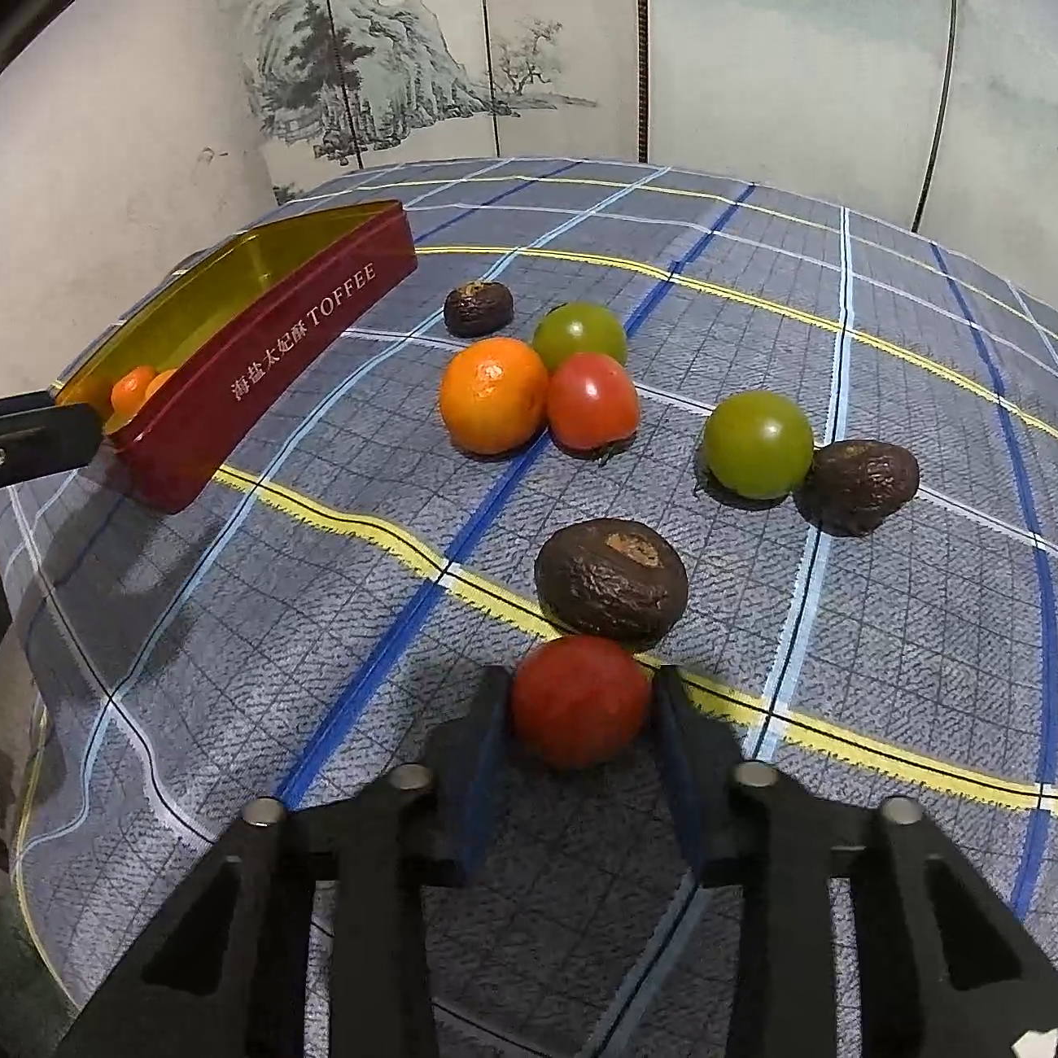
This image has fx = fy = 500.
the small red tomato near (580, 696) width estimate ... 31 mm
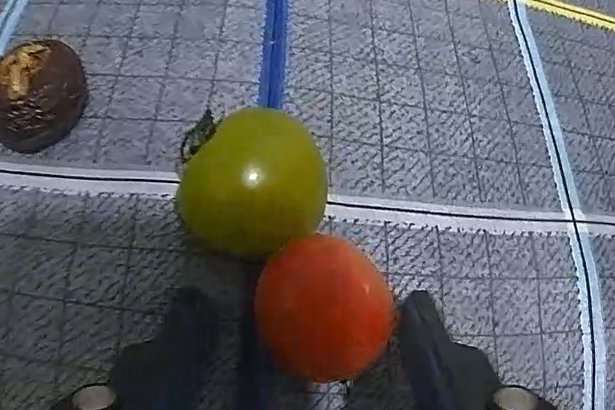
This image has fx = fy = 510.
the red tomato near (325, 308) width estimate ... 29 mm
